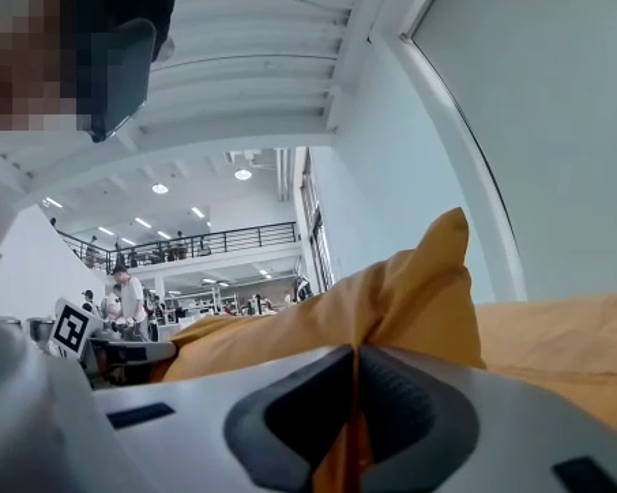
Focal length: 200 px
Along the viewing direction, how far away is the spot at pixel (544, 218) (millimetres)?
~422 mm

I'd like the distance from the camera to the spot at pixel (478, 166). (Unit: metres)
~0.627 m

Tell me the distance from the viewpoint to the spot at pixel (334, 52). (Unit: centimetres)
~126.5 cm

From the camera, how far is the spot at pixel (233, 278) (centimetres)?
~567.0 cm

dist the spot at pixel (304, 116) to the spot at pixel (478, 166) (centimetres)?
~178.8 cm

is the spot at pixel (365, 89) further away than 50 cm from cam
Yes

